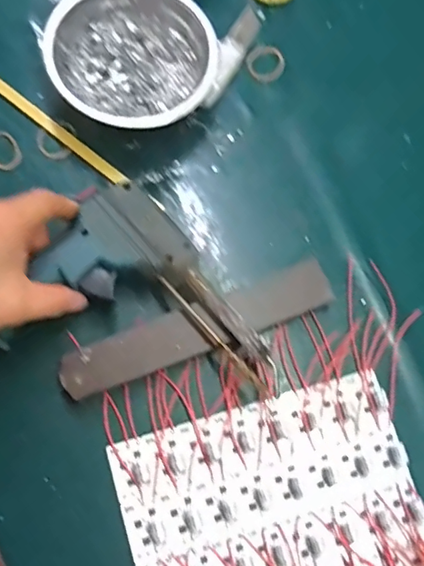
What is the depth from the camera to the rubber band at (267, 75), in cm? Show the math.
Edges: (245, 64), (286, 64)
True size across the line of sight ≈ 3.4 cm
Apparent size = 286 - 245 = 41 px
Focal length ≈ 520 px
Depth = focal length * true size / apparent size = 520 * 3.4 / 41 = 43.1 cm
